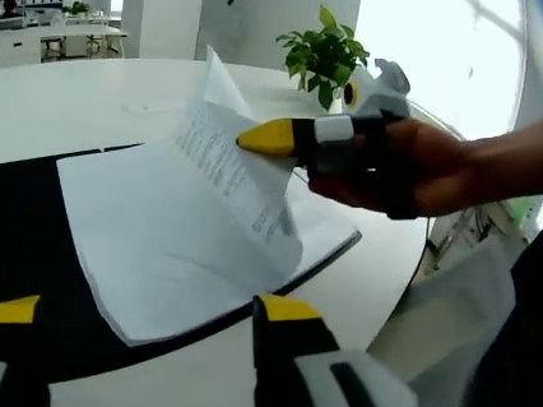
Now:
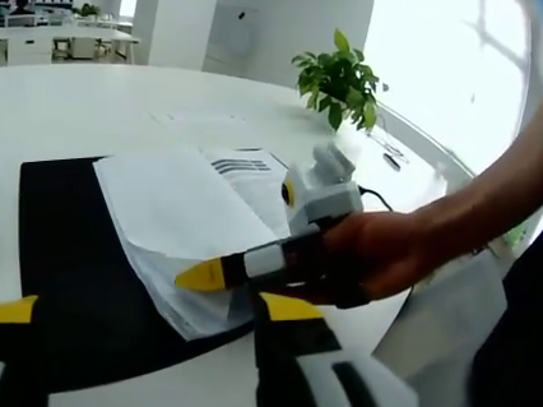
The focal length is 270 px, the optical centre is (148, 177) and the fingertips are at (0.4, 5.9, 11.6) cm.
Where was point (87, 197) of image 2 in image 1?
[47, 194]
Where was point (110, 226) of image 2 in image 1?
[64, 221]
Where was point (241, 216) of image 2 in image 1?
[210, 203]
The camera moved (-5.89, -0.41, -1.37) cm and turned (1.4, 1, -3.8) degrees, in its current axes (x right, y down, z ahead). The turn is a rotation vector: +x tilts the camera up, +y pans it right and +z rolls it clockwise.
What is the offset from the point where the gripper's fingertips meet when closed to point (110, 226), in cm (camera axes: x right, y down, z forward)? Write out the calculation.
In image 1: (64, 221)
Lens distortion: small
Corrected for the turn = (64, 221) rotated by (-1.4, -1, 3.8) degrees = (55, 222)
Disparity in x = 55 - 110 = -55 px
Pixels from centre = 55 - 148 = -93 px
Depth = (focal length * move right - pixels from centre * move ahead) / disparity = (270 * (-5.89) - (-93) * (-1.37)) / (-55) = (-1590.3 - 127.41) / (-55) = -1717.71 / (-55) = 31.2 cm
Right of the camera ~ -4.5 cm
Down from the camera ~ 5.8 cm
From the fingertips = (right, down, depth) - fingertips = (-4.5, 5.8, 31.2) - (0.4, 5.9, 11.6) = (-4.9, -0.1, 19.6) cm
Is that point where the fingertips would close? no
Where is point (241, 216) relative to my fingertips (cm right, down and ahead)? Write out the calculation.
In image 1: (210, 203)
Lens distortion: too large to triangulate
Estimated depth ~ 34.6 cm
Right of the camera ~ 12.6 cm
Down from the camera ~ 5.2 cm
From the fingertips = (right, down, depth) - fingertips = (12.6, 5.2, 34.6) - (0.4, 5.9, 11.6) = (12.2, -0.7, 23.0) cm
Is that point where the fingertips would close? no
